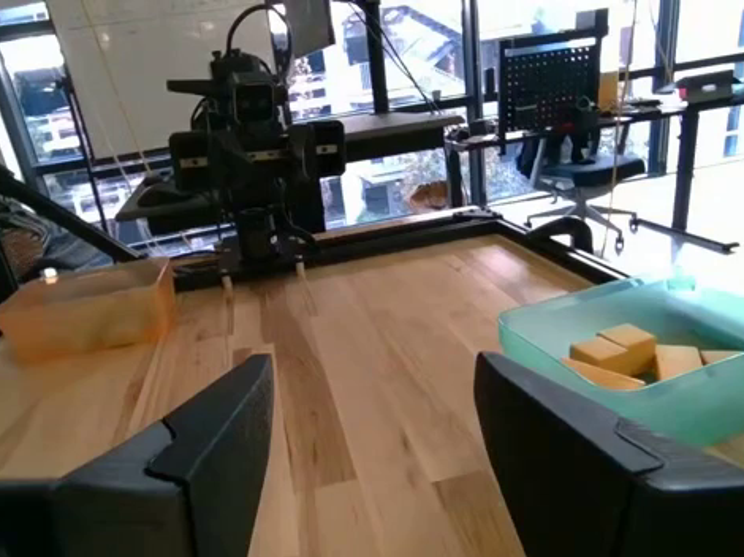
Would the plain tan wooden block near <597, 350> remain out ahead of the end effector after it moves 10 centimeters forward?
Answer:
Yes
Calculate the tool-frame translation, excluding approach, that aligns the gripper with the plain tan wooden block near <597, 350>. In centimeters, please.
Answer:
18.9 centimeters to the right, 12.5 centimeters down
